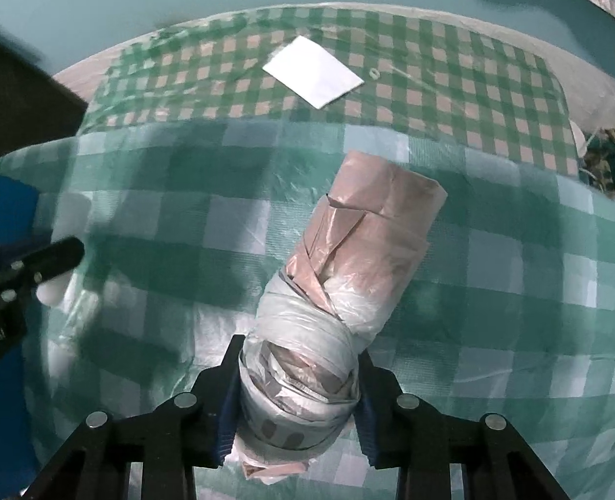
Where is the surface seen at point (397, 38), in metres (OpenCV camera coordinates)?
(0.177, -0.416, 0.467)

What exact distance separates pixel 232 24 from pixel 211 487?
2.487ft

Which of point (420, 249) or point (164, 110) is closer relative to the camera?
point (420, 249)

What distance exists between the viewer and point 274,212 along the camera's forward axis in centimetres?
15.0

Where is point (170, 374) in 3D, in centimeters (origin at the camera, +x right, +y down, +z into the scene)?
(-7.5, 6.8, 14.4)

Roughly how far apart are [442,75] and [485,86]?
0.095 metres

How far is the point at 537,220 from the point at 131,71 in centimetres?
84.5

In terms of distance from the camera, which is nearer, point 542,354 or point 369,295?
point 369,295

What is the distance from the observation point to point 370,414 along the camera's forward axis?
0.075 metres

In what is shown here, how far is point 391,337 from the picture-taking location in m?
0.135

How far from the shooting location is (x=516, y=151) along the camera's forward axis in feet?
1.442

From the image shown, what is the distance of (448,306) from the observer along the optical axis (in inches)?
5.27

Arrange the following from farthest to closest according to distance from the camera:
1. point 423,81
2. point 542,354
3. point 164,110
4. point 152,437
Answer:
1. point 164,110
2. point 423,81
3. point 542,354
4. point 152,437

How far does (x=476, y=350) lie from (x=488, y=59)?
2.052 ft

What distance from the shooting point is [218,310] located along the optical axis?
0.480 feet

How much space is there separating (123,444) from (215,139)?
0.513ft

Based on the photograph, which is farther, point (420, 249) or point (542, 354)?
point (542, 354)

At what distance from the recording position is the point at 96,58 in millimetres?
584

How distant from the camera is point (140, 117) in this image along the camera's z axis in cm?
57.5

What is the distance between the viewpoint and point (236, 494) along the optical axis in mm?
130

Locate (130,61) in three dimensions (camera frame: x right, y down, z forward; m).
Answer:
(-0.451, -0.500, 0.574)

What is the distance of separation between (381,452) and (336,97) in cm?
53.9

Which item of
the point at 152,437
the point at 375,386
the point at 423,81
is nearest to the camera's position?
the point at 152,437
